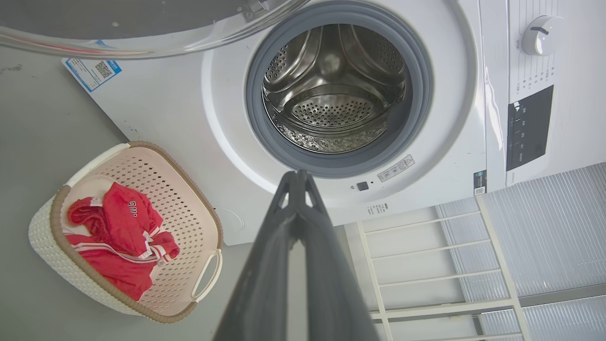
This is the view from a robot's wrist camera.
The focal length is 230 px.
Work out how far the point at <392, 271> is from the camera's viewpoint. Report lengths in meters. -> About 1.96 meters
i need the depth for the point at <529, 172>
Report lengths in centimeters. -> About 47 centimeters
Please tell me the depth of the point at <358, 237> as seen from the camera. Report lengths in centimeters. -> About 214 centimeters
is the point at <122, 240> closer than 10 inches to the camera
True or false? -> False
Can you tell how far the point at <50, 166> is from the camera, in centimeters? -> About 40 centimeters
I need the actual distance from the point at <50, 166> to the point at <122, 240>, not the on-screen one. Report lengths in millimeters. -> About 193 millimeters
